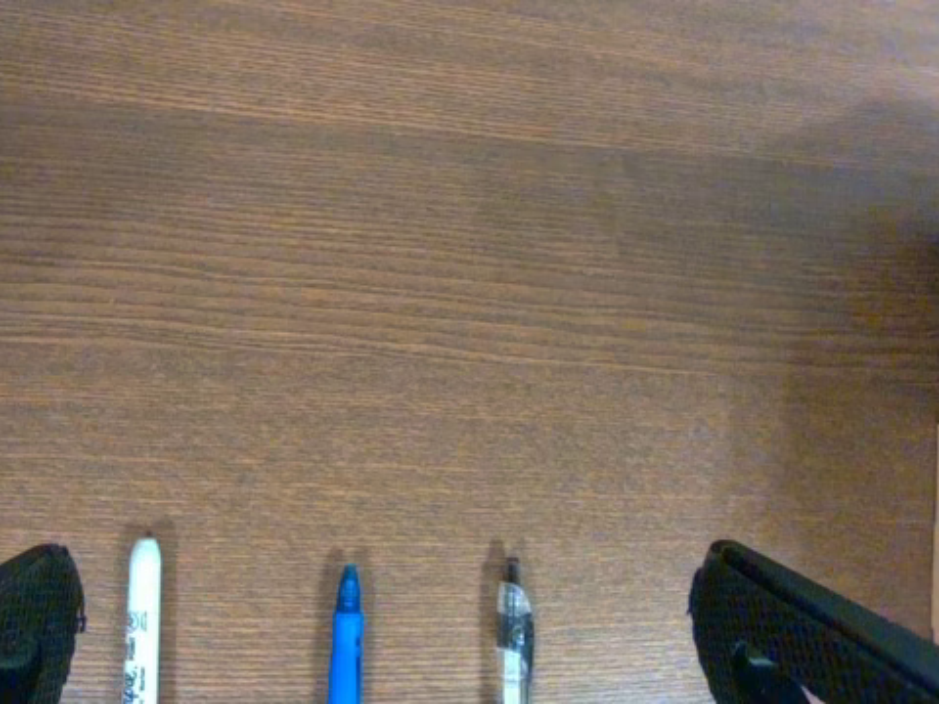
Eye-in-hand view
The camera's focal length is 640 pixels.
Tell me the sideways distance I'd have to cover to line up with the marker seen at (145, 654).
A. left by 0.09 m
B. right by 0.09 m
A
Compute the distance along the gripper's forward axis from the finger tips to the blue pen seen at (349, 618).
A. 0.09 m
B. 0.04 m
A
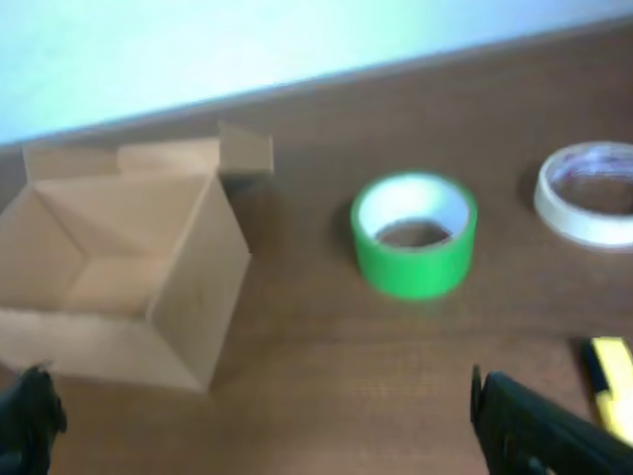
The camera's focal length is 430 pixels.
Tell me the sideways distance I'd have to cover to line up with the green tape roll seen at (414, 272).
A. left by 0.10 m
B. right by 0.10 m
B
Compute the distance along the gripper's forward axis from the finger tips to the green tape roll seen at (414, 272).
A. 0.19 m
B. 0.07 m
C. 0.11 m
A
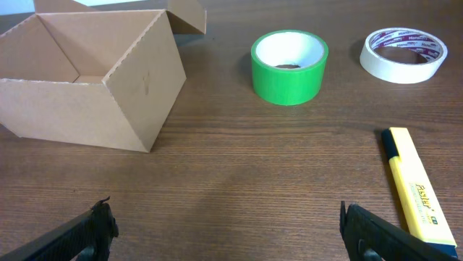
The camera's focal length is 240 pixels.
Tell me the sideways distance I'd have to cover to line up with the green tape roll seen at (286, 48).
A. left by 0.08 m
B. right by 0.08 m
B
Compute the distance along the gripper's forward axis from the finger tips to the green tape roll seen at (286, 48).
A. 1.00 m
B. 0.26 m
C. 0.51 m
B
